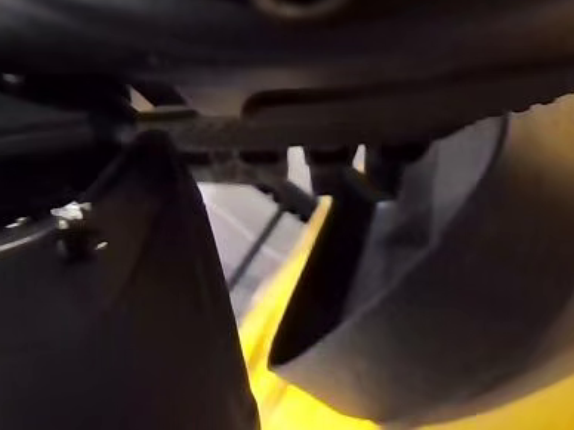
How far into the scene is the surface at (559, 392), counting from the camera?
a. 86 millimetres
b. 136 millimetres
b
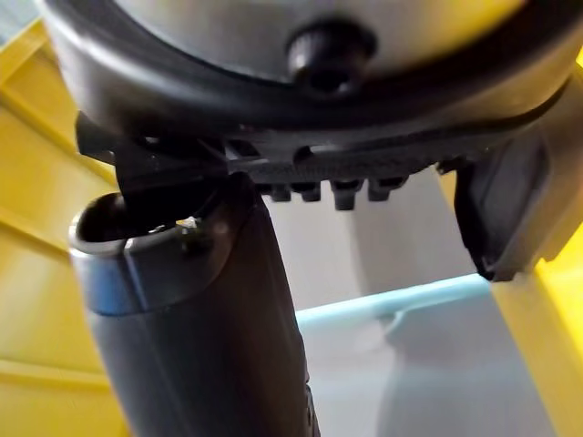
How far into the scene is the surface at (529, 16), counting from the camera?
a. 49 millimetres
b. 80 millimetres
a
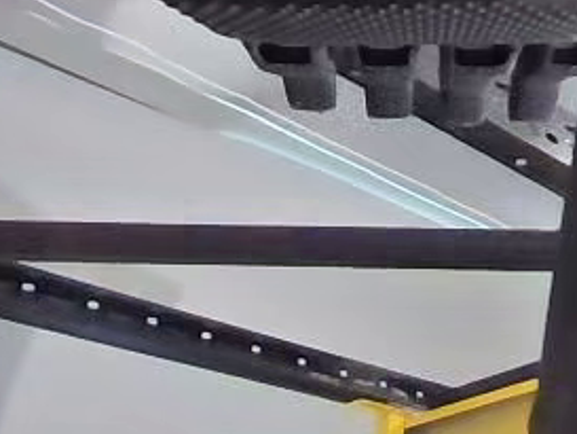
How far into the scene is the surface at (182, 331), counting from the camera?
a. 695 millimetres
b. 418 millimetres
a
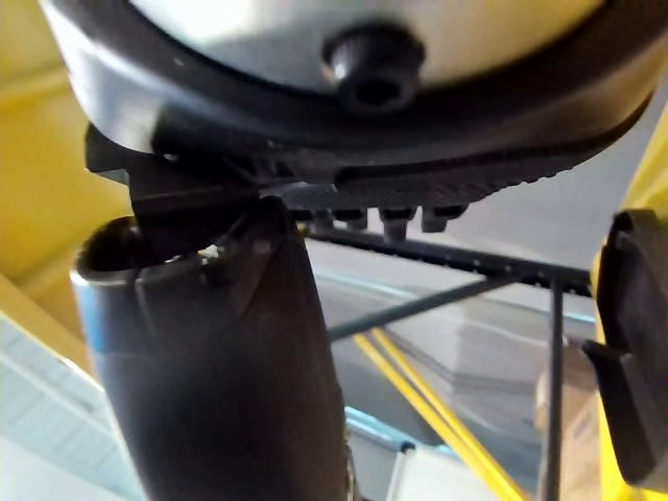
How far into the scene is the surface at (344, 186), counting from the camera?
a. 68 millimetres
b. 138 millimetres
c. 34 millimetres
a
